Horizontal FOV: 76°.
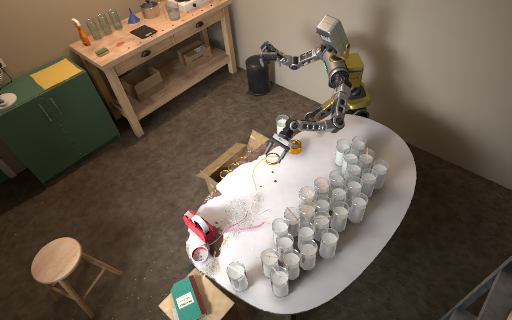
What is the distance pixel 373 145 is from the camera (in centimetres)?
202.1

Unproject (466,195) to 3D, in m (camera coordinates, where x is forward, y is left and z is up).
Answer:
(2.561, -1.644, -0.277)

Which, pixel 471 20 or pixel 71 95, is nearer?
pixel 471 20

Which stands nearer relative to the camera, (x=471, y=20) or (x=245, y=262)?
(x=245, y=262)

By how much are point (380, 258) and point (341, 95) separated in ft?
3.848

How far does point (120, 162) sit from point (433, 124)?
2.786 metres

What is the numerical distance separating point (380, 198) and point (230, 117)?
2.000 metres

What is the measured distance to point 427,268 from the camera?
2.211m

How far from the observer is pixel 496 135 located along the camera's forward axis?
2.386 meters

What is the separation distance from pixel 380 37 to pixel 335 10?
1.421ft

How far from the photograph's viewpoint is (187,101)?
3.648m

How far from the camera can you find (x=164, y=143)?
322.9cm

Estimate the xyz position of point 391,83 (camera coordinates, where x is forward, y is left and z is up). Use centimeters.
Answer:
(271.8, -112.3, 63.4)

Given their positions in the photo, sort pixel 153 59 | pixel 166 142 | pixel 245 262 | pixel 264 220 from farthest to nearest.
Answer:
pixel 153 59
pixel 166 142
pixel 264 220
pixel 245 262

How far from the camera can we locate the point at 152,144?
3234 mm

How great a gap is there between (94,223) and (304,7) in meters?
2.540

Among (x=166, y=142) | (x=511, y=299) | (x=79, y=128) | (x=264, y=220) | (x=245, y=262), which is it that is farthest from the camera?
(x=166, y=142)

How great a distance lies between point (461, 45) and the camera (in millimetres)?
2185

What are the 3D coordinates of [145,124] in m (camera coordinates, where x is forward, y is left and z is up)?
(3.444, 1.161, 0.373)

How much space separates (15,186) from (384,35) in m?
3.446

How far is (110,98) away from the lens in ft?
11.006

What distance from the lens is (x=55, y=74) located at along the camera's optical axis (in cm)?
271.9

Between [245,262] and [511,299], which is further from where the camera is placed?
[245,262]
